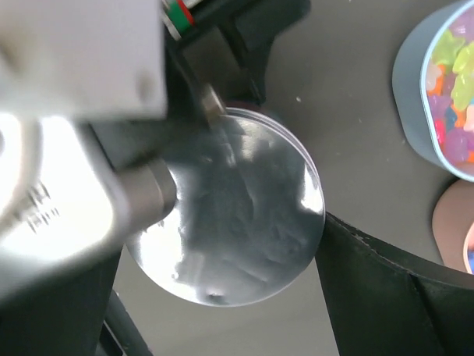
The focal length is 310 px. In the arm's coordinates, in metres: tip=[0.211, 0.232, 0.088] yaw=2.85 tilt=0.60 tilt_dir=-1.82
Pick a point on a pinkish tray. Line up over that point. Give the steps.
Pinkish tray: pixel (452, 226)
Going straight down, the gripper lands at: (216, 215)
Error right in the image: about 0.154 m
Error up in the image: about -0.027 m
Image right, in the arm's axes = (cos(yaw), sin(yaw)) = (cos(2.85), sin(2.85)) = (-0.958, 0.287)
Image up, in the arm's axes = (-sin(yaw), cos(yaw)) = (-0.287, -0.958)
Move = error right * image right + error up * image up = 0.154 * (-0.958, 0.287) + (-0.027) * (-0.287, -0.958) = (-0.140, 0.070) m
Target = tip + move = (0.211, 0.232) + (-0.140, 0.070) = (0.071, 0.302) m
Distance to move = sqrt((-0.140)^2 + 0.070^2) = 0.157 m
Lined up before moving (within 0.02 m)? 0.157 >= 0.02, so no
